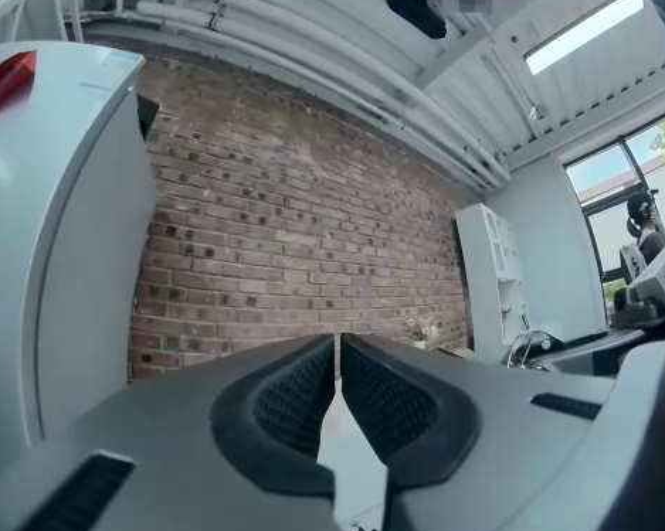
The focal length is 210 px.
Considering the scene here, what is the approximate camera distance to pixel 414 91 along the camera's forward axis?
127.0 cm

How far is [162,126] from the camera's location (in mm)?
745

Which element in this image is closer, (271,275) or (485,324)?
(271,275)

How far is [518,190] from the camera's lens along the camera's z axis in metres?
2.532

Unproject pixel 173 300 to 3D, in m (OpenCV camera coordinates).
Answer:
(-0.601, 0.152, 0.721)

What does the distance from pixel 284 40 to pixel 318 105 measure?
1.761ft

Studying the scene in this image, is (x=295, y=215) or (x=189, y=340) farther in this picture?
(x=295, y=215)

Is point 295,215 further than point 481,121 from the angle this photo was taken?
No

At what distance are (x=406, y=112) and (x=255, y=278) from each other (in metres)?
1.764

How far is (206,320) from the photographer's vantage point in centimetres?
77.4

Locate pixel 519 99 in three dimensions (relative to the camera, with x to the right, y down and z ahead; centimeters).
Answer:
(229.4, -191.8, 159.3)

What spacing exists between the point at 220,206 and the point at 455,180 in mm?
2806

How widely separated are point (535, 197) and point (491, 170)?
2.644ft

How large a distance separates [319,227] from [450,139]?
6.034ft

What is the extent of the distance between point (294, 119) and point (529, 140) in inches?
145.92

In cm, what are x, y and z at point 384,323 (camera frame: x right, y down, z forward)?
(31.1, 35.4, 126.8)

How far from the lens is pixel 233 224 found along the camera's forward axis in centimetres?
89.4

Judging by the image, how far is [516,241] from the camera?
255.0 centimetres

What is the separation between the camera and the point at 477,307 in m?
1.750

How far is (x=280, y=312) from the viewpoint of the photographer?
944mm

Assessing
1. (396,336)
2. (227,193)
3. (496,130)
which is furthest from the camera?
(496,130)

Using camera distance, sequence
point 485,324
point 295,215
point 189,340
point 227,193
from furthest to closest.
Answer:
point 485,324 > point 295,215 > point 227,193 > point 189,340

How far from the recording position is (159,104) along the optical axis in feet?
2.415
